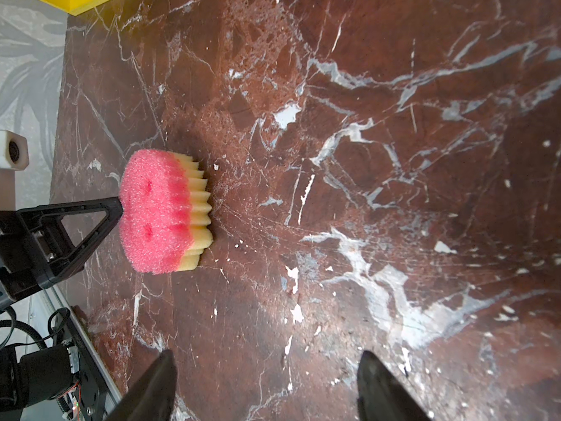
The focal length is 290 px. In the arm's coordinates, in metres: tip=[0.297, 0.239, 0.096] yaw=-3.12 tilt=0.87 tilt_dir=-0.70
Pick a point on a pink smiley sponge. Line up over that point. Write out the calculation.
Pink smiley sponge: at (157, 216)
Spot straight below the gripper: (363, 303)
Gap right in the image ≈ -0.150 m
Gap up in the image ≈ 0.047 m
Image right, in the arm's axes = (cos(yaw), sin(yaw)) = (cos(-3.12), sin(-3.12)) = (-1.000, -0.022)
Image up, in the arm's axes = (-sin(yaw), cos(yaw)) = (0.022, -1.000)
Move = gap right * image right + gap up * image up = -0.150 * (-1.000, -0.022) + 0.047 * (0.022, -1.000) = (0.151, -0.044) m
New position = tip + move = (0.297, 0.239) + (0.151, -0.044) = (0.448, 0.195) m
Length of the move = sqrt(0.151^2 + (-0.044)^2) = 0.157 m
Lined up to begin with (within 0.02 m)? 0.157 >= 0.02, so no
